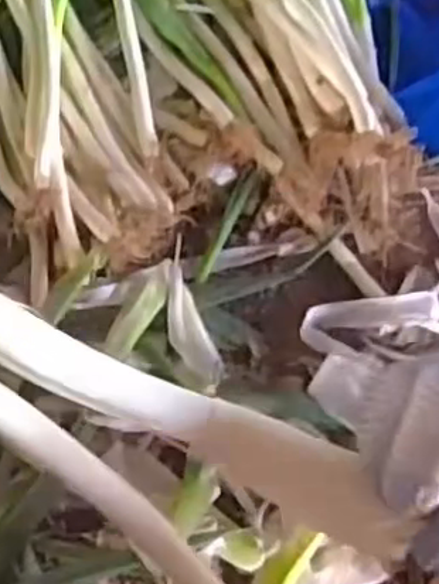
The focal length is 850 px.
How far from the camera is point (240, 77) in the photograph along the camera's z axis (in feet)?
3.19

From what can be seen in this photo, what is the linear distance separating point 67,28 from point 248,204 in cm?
28.3

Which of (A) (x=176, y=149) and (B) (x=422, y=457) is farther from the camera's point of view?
(A) (x=176, y=149)

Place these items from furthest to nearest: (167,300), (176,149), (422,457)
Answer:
(176,149)
(167,300)
(422,457)

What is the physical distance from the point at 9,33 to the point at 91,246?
0.28m

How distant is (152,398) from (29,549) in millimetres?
484

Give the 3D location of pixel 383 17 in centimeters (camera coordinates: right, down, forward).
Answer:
(19.9, -34.0, 109.0)

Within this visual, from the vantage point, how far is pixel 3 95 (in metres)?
0.90

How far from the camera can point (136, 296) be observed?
83.4 centimetres

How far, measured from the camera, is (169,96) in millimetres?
950

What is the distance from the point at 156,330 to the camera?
84.5cm

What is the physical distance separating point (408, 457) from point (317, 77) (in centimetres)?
72.8

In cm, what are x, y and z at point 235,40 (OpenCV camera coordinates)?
(1.7, -29.0, 99.2)

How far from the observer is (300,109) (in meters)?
0.95

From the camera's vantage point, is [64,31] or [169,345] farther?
[64,31]

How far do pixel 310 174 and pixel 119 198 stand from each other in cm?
20.9

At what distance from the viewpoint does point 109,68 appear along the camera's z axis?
0.95 m

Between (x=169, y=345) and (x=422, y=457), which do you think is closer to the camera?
(x=422, y=457)

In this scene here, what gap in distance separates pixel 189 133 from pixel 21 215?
209mm

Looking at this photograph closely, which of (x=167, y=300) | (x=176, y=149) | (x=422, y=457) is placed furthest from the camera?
(x=176, y=149)

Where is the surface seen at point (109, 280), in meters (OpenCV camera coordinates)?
(-0.108, -0.011, 0.830)

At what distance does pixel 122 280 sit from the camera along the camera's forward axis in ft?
2.78

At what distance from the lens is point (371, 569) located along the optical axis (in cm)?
78.3
